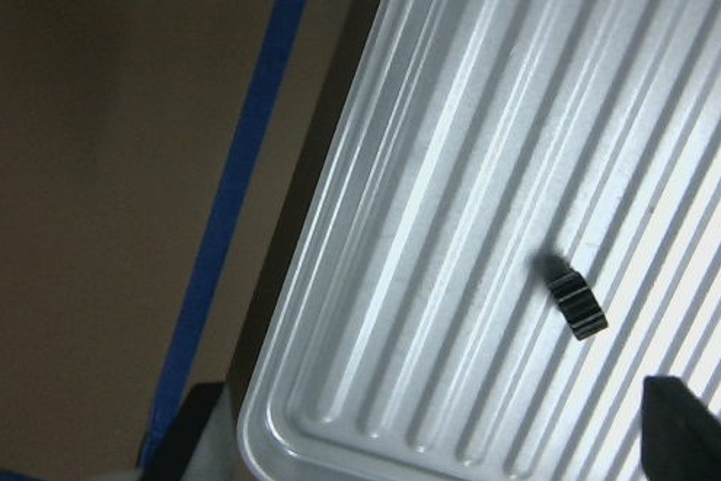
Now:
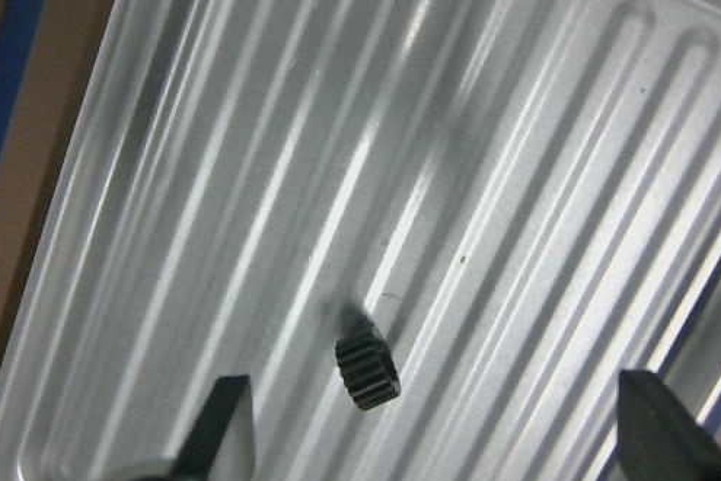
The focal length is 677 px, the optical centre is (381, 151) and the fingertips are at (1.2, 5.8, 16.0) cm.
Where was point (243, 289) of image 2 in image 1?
[465, 244]
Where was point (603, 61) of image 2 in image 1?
out of view
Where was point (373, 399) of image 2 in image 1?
[588, 329]
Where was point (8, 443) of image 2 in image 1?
[264, 391]
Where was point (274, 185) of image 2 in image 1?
[493, 154]
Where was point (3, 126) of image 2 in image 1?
[267, 115]
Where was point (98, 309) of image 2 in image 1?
[341, 269]
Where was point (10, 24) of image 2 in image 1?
[276, 30]
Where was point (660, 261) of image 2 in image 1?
out of view
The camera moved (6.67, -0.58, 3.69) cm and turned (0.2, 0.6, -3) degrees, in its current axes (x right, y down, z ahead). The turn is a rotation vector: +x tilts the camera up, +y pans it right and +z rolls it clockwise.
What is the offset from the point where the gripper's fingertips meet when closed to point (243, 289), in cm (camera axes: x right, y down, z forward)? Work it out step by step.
Match in image 1: (465, 244)
Lens distortion: small
Without the rotation = (465, 244) rotated by (-0.2, -0.6, 3) degrees = (453, 250)
Disparity in x = 453 - 243 = 210 px
Pixels from centre = 453 - 381 = 72 px
Depth = (focal length · move right - pixels from centre · move ahead) / disparity = (677 · 6.67 - 72 · 3.69) / 210 = (4515.59 - 265.68) / 210 = 4249.91 / 210 = 20.2 cm
Right of the camera = (x - centre x) · depth / focal length = (243 - 381) · 20.2 / 677 = -4.1 cm
Down from the camera = (y - centre y) · depth / focal length = (289 - 151) · 20.2 / 677 = 4.1 cm
Offset = (right, down, depth) - fingertips = (-4.1, 4.1, 20.2) - (1.2, 5.8, 16.0) = (-5.3, -1.7, 4.2) cm
Would closing now pinch that exact spot? no
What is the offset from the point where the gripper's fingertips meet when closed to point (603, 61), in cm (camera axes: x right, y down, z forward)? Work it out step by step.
Match in image 1: out of view, so can't triangulate
Estimated depth ≈ 18.9 cm
Right of the camera = (x - centre x) · depth / focal length = (603 - 381) · 18.9 / 677 = 6.2 cm
Down from the camera = (y - centre y) · depth / focal length = (61 - 151) · 18.9 / 677 = -2.5 cm
Offset = (right, down, depth) - fingertips = (6.2, -2.5, 18.9) - (1.2, 5.8, 16.0) = (5.0, -8.3, 2.9) cm
Would closing now pinch that exact spot? no
